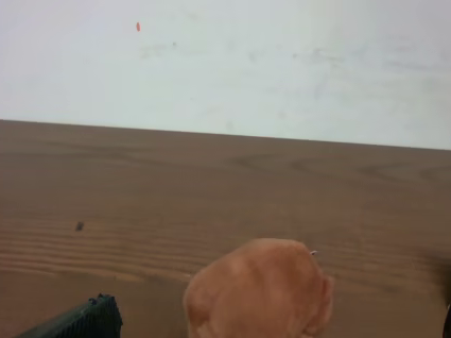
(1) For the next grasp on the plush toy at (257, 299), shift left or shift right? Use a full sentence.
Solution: To reach the plush toy at (257, 299), the hand has to go left.
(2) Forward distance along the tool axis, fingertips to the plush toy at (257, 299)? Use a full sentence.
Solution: The remaining forward travel before the fingers are even with the plush toy at (257, 299) is 9 centimetres.
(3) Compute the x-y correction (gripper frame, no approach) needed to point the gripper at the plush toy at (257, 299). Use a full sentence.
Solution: The gripper should go 1 centimetre to the left and 8 centimetres down.
